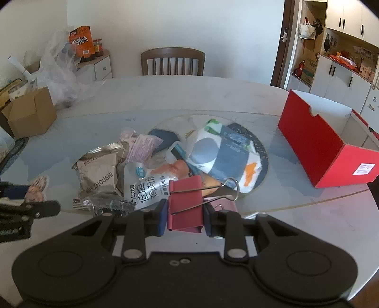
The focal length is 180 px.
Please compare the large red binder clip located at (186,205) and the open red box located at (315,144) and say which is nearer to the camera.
the large red binder clip
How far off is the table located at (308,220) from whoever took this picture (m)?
0.220 metres
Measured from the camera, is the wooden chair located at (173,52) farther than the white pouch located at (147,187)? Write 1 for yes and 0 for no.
1
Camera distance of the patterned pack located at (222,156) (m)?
0.218 metres
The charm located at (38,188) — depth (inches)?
5.7 inches
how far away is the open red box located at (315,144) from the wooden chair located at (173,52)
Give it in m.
1.134 metres
